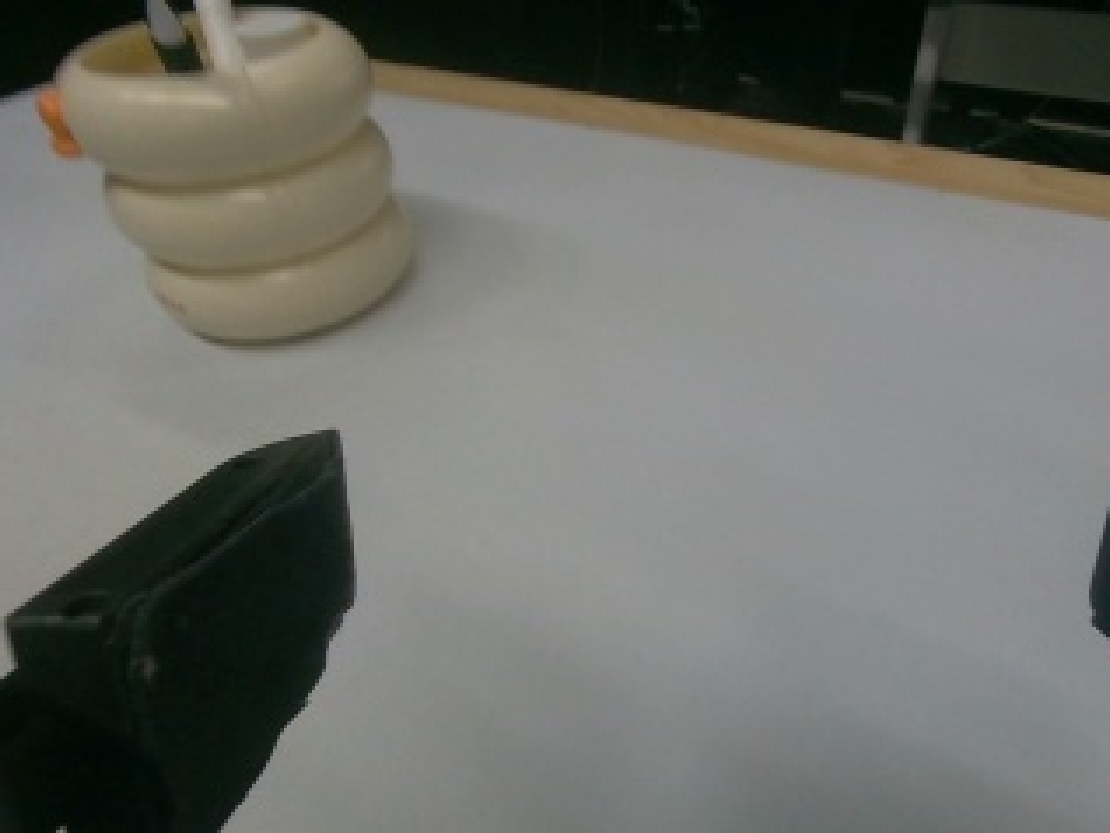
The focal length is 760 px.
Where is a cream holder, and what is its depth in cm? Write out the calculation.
Position in the image: (243, 155)
Endpoints: (108, 207), (383, 137)
Span in pixels = √((383 − 108)² + (207 − 137)²) = 284 px
Physical span ≈ 9.5 cm
Distance = focal length × physical span ÷ span in pixels = 760 × 9.5 ÷ 284 = 25.4 cm
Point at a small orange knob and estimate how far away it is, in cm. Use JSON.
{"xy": [47, 99], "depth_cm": 24.3}
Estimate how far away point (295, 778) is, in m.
0.174
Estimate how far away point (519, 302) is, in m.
0.312
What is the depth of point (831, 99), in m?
1.683
